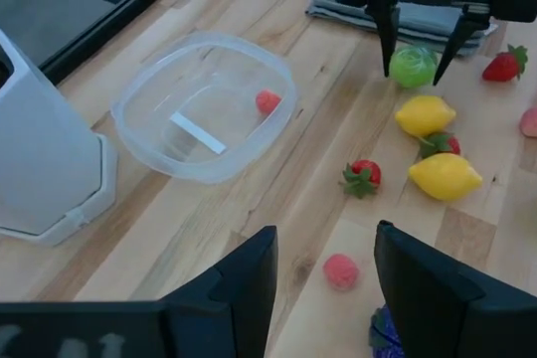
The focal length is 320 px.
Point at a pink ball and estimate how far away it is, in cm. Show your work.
Location: (340, 270)
Opposite edges: (323, 272), (359, 272)
Span in the image = 359 - 323 = 36 px
True span ≈ 3.1 cm
Depth = focal length * true span / span in the image = 320 * 3.1 / 36 = 27.6 cm
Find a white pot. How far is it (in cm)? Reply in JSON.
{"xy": [33, 158], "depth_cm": 24.1}
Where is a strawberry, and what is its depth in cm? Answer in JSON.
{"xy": [364, 176], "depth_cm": 29.5}
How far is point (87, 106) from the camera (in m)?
0.395
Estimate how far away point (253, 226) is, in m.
0.308
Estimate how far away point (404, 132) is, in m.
0.353
